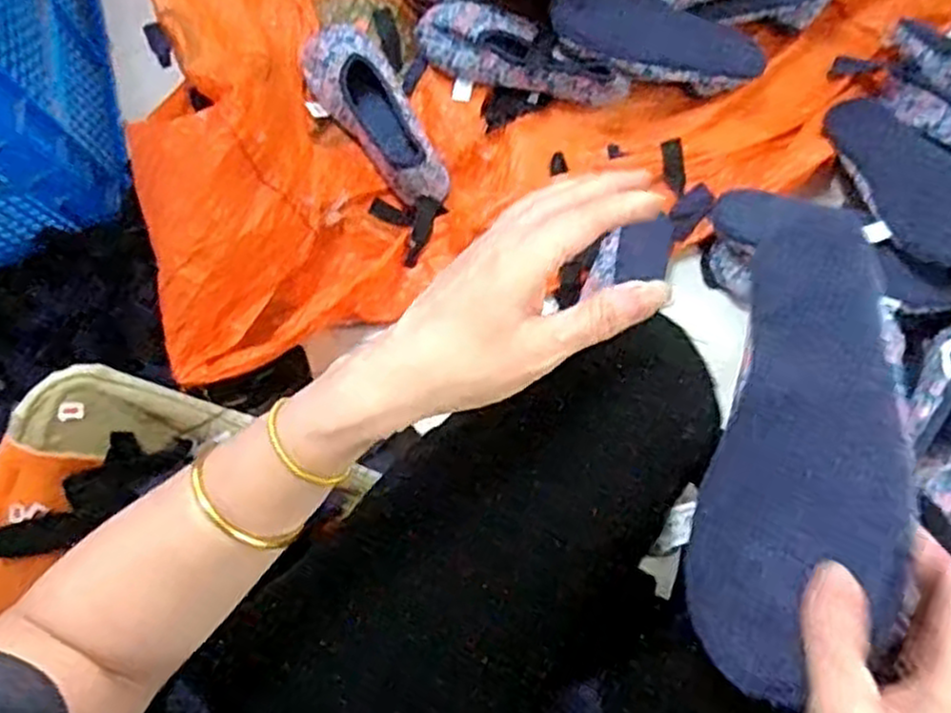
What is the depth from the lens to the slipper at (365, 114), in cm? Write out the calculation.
Edges: (321, 28), (438, 204)
Real span across the line of sight ~ 24.5 cm
Apparent span = sqrt((438 - 321)**2 + (204 - 28)**2) = 211 px
Focal length ~ 750 px
Depth = focal length * real span / apparent span = 750 * 24.5 / 211 = 87.1 cm
